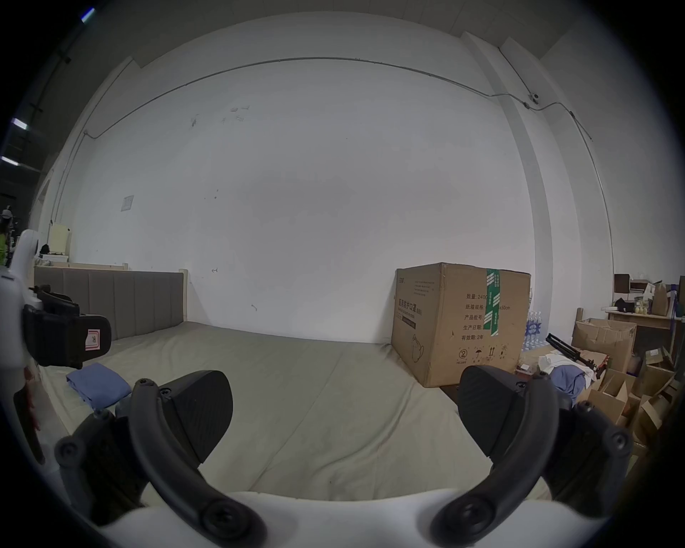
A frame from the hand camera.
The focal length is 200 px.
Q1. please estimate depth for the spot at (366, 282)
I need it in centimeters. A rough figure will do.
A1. 129 cm

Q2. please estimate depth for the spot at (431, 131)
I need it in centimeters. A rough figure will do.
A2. 132 cm

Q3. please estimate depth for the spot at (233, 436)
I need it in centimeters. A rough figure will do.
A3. 34 cm

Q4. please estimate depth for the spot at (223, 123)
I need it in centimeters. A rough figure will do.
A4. 128 cm

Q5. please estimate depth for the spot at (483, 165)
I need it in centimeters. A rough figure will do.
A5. 132 cm

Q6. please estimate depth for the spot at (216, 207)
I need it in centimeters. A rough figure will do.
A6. 127 cm

